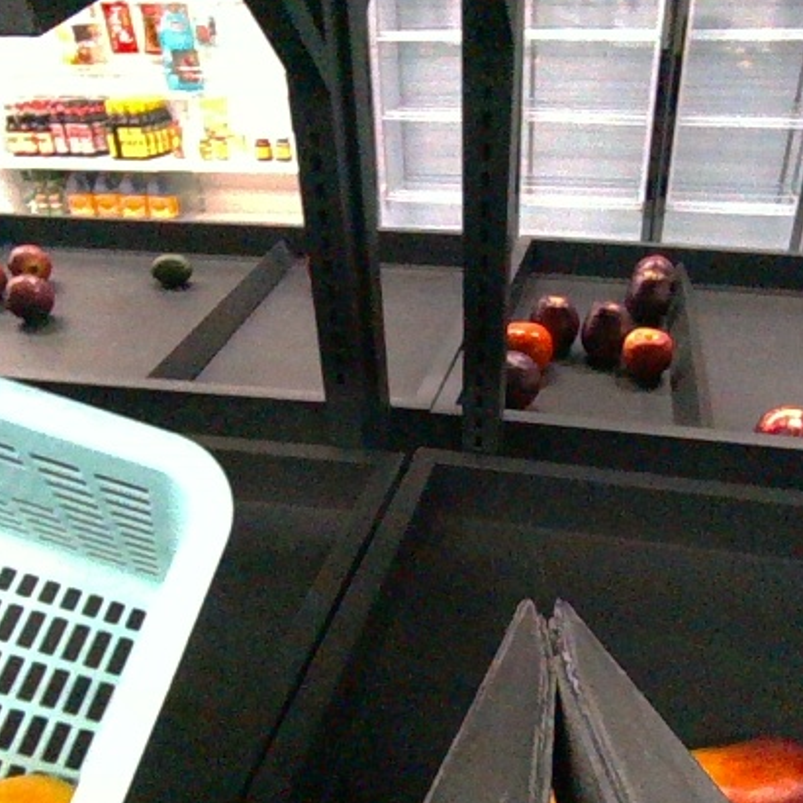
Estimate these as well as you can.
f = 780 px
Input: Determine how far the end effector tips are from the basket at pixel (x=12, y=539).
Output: The basket at pixel (x=12, y=539) is 44.5 cm away.
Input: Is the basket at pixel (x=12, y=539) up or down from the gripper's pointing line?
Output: The gripper should go down.
